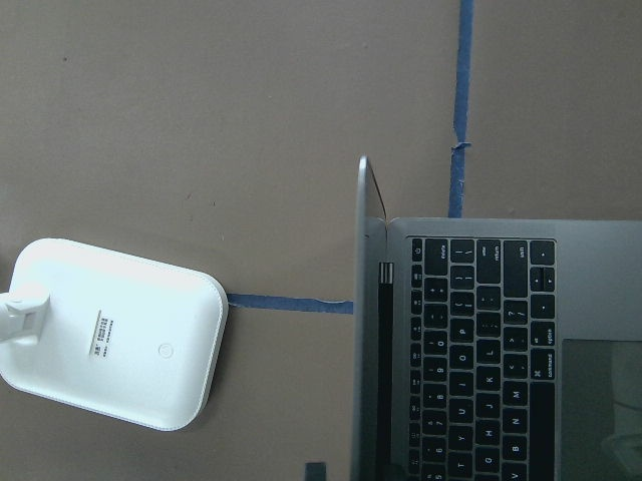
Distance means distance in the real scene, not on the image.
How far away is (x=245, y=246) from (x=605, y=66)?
0.992 ft

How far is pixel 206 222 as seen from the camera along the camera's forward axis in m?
0.362

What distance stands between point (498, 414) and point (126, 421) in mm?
270

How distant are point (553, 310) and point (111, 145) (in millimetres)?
352

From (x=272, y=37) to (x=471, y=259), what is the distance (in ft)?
0.757

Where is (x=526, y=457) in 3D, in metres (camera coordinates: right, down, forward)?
(0.139, 0.146, 0.317)

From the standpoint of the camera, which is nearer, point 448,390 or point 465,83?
point 448,390

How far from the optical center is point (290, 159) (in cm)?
36.3

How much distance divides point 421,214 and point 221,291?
159 millimetres

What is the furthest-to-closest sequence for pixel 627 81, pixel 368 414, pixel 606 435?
pixel 627 81 > pixel 606 435 > pixel 368 414

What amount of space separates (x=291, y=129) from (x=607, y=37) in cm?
24.7

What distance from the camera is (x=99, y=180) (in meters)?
0.370

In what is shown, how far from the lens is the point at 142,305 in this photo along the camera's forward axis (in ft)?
1.101

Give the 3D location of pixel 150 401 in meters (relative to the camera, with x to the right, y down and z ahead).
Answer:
(-0.122, 0.113, 0.333)

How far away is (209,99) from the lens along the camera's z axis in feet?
1.209

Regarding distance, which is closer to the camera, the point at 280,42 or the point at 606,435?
the point at 606,435

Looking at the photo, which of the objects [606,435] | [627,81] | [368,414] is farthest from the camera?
[627,81]

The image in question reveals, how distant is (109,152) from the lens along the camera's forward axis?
370 millimetres

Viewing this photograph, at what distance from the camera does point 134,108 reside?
37.0 cm

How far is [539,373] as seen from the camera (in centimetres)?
32.0

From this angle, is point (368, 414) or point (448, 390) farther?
point (448, 390)

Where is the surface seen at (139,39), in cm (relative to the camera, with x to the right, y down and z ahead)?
(-14.6, -16.4, 37.4)

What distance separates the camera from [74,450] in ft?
1.161
